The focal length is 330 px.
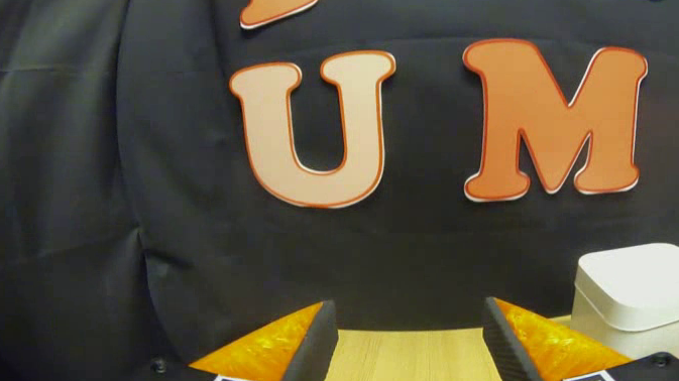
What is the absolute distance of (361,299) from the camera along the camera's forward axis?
670 millimetres

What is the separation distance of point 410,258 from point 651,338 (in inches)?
18.22

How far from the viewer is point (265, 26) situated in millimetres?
585

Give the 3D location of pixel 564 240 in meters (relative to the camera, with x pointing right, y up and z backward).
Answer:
(0.431, -0.123, -0.514)

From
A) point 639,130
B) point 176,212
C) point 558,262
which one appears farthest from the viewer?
point 176,212

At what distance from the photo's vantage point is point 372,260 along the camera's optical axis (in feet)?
2.068

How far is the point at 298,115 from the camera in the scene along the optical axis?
594 mm

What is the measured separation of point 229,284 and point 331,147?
0.447m

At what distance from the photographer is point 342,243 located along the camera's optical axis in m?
0.634

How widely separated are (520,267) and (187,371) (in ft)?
2.090

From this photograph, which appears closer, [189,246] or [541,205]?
[541,205]

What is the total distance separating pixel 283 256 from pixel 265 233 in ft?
0.218

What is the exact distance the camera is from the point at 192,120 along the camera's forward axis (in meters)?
0.652

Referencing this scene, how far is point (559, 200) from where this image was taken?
494 mm

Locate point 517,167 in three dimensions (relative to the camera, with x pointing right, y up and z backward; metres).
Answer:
(0.306, 0.042, -0.497)

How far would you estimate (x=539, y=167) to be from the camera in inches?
18.99

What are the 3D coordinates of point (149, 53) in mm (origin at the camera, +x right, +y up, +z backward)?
(-464, 335, -596)

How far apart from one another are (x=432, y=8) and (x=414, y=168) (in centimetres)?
33.8

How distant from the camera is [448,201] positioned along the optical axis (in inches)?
21.80

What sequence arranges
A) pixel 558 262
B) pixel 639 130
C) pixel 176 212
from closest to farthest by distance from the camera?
pixel 639 130, pixel 558 262, pixel 176 212

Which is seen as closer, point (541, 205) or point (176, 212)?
point (541, 205)

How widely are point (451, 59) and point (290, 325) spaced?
0.526m
